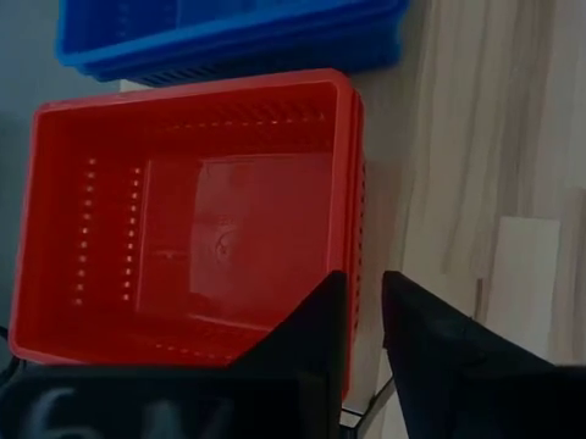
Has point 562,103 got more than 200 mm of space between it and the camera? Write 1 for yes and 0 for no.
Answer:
1
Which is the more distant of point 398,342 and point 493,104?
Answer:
Point 493,104.
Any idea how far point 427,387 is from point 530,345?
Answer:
263 mm.
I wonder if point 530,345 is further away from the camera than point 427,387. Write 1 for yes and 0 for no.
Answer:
1
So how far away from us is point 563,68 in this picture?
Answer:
281 mm.
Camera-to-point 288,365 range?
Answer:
59 mm.
